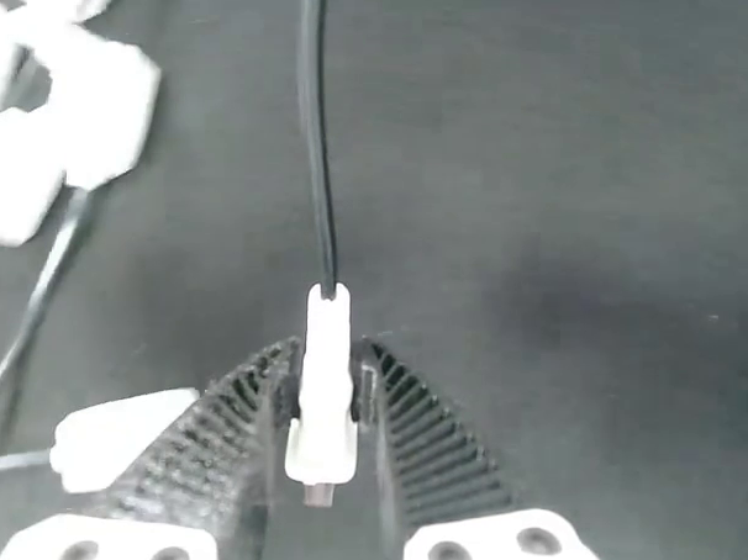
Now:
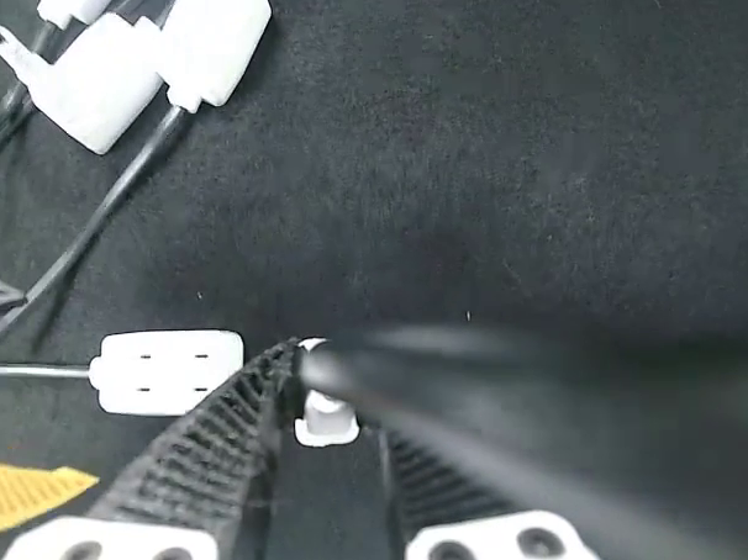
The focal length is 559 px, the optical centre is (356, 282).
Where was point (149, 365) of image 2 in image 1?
[108, 438]
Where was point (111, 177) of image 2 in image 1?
[39, 261]
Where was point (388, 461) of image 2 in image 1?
on the gripper
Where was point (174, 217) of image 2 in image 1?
[106, 288]
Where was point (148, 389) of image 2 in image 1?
[108, 462]
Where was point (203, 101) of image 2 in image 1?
[111, 170]
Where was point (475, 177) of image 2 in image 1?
[382, 185]
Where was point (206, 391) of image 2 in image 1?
hidden
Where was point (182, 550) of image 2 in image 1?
on the gripper
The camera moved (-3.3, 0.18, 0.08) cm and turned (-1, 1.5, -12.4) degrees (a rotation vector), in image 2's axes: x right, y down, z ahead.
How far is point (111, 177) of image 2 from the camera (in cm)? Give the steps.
In image 1: (39, 261)
Lens distortion: small
Without the rotation = (39, 261) rotated by (1, -1.5, 12.4) degrees = (32, 181)
Shift in x = 32 - 111 = -79 px
Pixels from centre = 32 - 356 = -324 px
Depth = (focal length × move right - pixels from centre × move ahead) / shift = (559 × (-3.3) - (-324) × 0.08) / (-79) = (-1844.7 - (-25.92)) / (-79) = -1818.78 / (-79) = 23.0 cm
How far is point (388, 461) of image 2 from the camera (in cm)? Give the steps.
In image 1: it moves with the camera, so can't triangulate
Depth ≈ 9.4 cm
